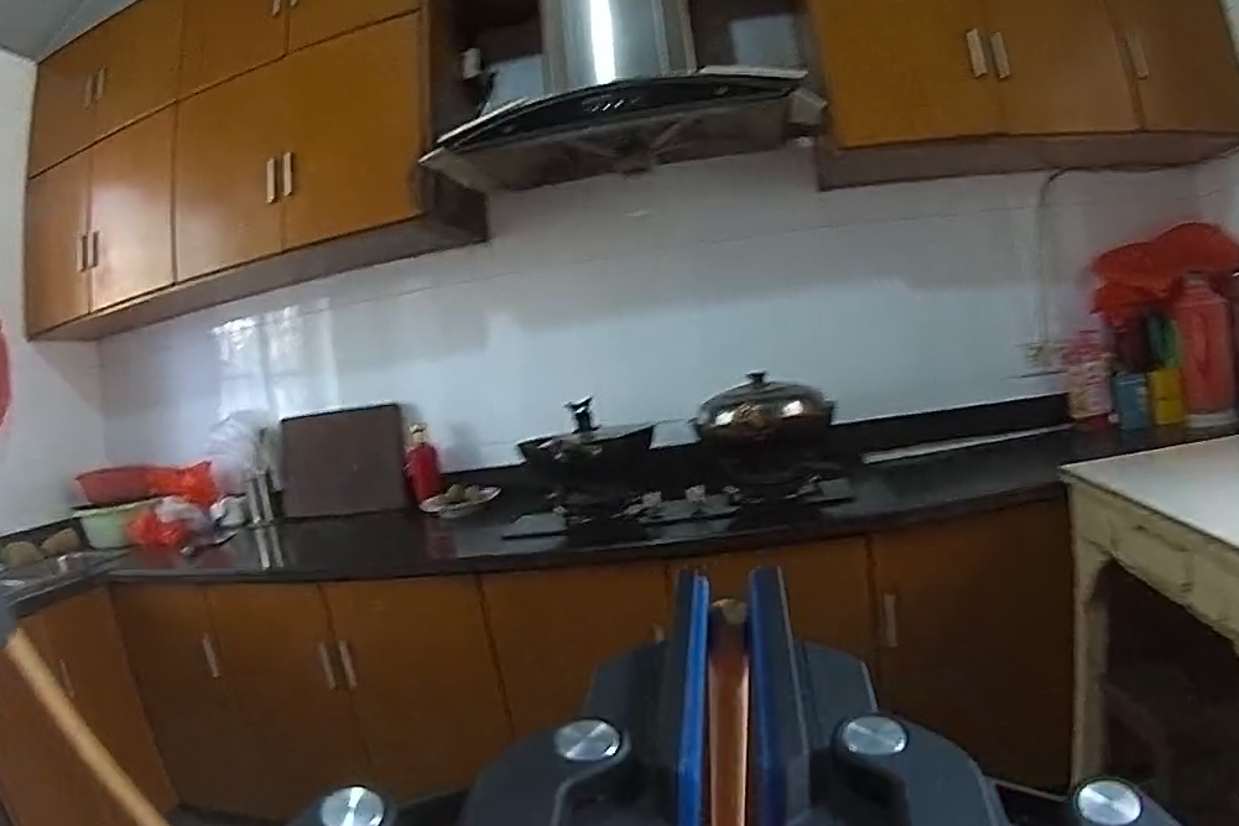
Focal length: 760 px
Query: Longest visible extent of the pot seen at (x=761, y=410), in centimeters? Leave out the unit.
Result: 27.9
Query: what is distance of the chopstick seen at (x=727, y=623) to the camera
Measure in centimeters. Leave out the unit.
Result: 12.1
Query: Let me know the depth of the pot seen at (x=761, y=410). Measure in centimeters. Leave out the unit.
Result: 153.8
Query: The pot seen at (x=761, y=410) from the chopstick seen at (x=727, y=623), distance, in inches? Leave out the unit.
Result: 55.9
